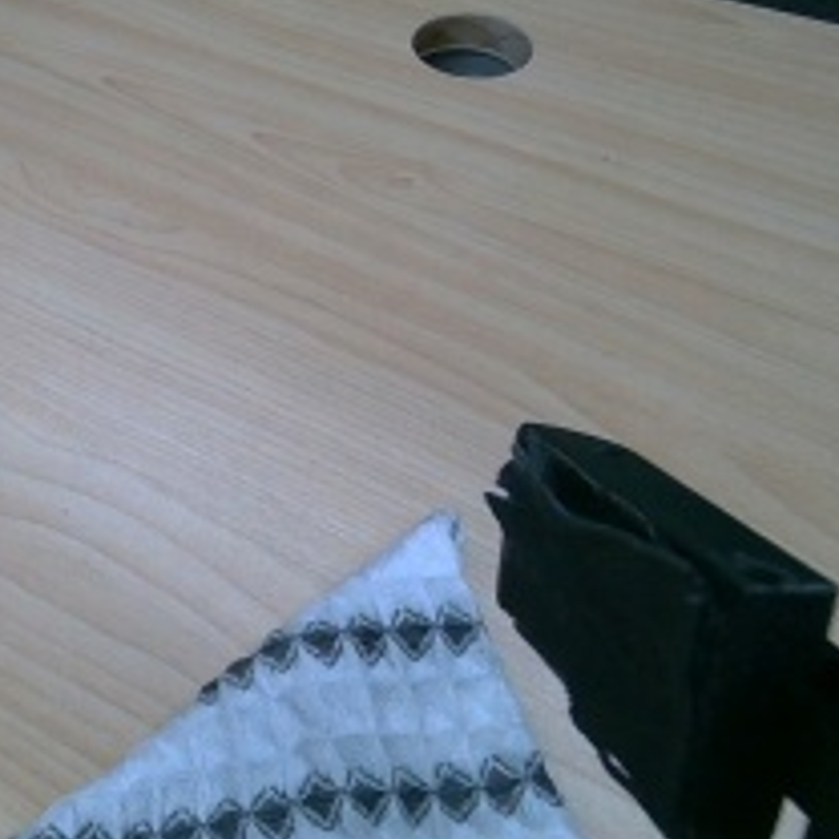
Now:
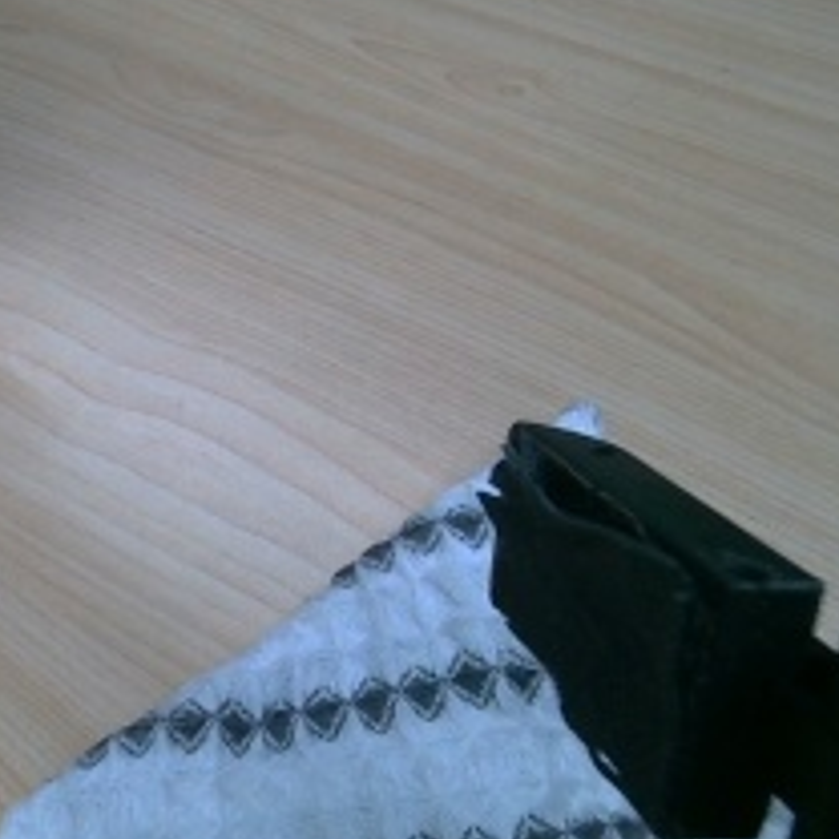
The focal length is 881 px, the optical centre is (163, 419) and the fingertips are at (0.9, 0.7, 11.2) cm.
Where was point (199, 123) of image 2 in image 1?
[98, 220]
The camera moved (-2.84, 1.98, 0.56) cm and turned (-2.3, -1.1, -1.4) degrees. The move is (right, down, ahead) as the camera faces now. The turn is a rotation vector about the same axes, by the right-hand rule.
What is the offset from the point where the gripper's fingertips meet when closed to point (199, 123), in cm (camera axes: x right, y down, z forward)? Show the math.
In image 1: (98, 220)
Lens distortion: small
Without the rotation = (98, 220) rotated by (2.3, 1.1, 1.4) degrees = (120, 181)
Shift in x = 120 − 199 = -79 px
Pixels from centre = 120 − 163 = -43 px
Depth = (focal length × move right − pixels from centre × move ahead) / shift = (881 × (-2.84) − (-43) × 0.56) / (-79) = (-2502.04 − (-24.08)) / (-79) = -2477.96 / (-79) = 31.4 cm
Right of the camera = (x − centre x) × depth / focal length = (199 − 163) × 31.4 / 881 = 1.3 cm
Down from the camera = (y − centre y) × depth / focal length = (123 − 419) × 31.4 / 881 = -10.5 cm
Offset = (right, down, depth) − fingertips = (1.3, -10.5, 31.4) − (0.9, 0.7, 11.2) = (0.4, -11.2, 20.2) cm
Is that point where the fingertips would close? no
